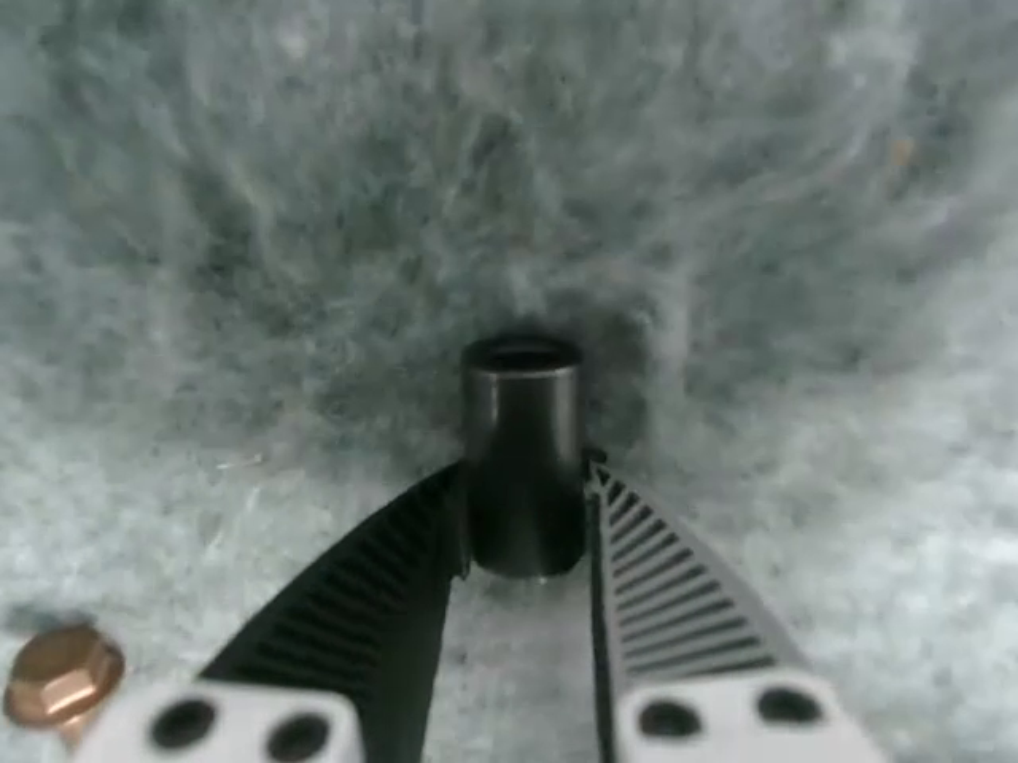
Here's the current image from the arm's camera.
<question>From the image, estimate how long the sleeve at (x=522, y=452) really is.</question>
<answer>1.5 inches or so.</answer>
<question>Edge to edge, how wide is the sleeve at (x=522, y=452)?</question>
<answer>roughly 0.7 inches</answer>
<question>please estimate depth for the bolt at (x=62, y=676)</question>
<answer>Close to 5.3 inches.</answer>
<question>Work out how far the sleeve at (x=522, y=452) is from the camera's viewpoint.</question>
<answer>About 4.2 inches.</answer>
